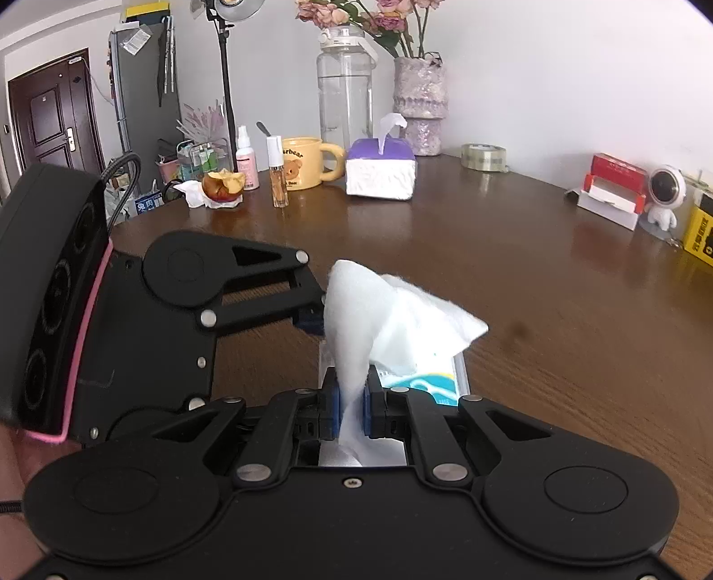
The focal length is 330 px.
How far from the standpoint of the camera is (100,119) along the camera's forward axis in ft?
7.74

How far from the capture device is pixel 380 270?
1.100ft

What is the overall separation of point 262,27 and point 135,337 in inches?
58.98

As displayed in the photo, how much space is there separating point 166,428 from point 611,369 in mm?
292

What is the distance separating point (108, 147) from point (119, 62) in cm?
104.0

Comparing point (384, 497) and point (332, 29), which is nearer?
point (384, 497)

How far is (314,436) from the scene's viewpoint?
9.2 centimetres

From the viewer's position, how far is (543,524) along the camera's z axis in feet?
0.12

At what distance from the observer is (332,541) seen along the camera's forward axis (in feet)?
0.13

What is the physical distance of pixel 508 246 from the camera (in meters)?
0.38

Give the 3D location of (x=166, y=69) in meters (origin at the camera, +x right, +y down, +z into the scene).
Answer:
(-1.508, -1.768, 1.922)

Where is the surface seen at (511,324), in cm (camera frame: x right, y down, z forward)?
(13.1, 3.0, 26.2)

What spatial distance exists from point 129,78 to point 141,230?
99.81 inches

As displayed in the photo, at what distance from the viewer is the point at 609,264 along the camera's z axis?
342 millimetres

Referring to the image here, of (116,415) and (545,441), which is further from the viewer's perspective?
(116,415)

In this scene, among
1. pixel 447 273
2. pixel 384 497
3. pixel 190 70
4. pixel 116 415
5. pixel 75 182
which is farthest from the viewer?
pixel 190 70

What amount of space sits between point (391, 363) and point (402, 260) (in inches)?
8.90

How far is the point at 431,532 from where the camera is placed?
0.132 feet

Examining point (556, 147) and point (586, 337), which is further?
point (556, 147)

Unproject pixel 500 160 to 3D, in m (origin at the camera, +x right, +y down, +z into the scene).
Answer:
(0.318, -0.283, 0.648)

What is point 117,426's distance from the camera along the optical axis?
96 mm

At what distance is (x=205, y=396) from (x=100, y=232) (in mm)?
80

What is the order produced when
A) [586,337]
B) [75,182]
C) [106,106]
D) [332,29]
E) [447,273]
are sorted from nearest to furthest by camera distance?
[75,182] → [586,337] → [447,273] → [332,29] → [106,106]
